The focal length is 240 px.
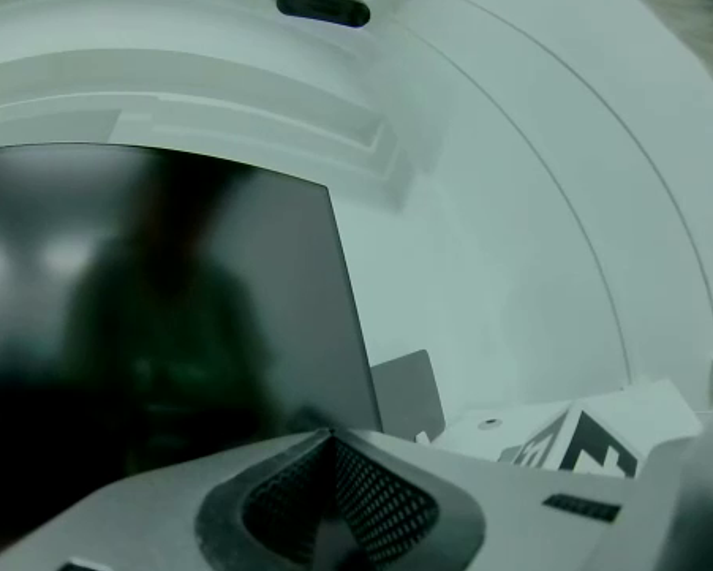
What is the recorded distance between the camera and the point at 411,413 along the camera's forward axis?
0.571m

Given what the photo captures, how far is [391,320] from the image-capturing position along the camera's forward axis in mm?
728

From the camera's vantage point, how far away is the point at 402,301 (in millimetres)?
796

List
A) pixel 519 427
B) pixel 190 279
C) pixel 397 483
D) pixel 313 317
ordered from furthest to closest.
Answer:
pixel 519 427 → pixel 313 317 → pixel 190 279 → pixel 397 483

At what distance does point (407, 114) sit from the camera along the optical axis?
37.14 inches

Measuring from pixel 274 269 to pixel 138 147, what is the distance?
0.135 meters

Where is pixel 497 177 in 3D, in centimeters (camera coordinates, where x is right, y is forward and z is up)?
(49.5, 75.9, 38.1)

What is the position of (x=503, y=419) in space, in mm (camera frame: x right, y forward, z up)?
(424, 563, -366)

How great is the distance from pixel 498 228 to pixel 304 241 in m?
0.797

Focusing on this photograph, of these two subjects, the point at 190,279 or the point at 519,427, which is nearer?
the point at 190,279

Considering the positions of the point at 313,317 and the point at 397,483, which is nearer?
the point at 397,483

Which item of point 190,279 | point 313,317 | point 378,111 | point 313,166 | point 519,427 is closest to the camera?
point 190,279

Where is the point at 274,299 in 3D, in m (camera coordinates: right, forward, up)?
(-0.057, 0.158, -0.009)

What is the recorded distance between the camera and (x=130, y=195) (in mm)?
107

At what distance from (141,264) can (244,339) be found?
0.248ft

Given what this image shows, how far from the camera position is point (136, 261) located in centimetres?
10.2

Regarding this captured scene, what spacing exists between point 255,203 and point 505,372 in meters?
0.850

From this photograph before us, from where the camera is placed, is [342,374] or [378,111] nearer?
[342,374]

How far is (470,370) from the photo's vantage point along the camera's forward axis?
0.777 m

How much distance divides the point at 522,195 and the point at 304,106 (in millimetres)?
860

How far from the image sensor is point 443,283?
0.874 m

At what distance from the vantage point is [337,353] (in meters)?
0.180

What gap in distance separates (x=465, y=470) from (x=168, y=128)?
0.847 m
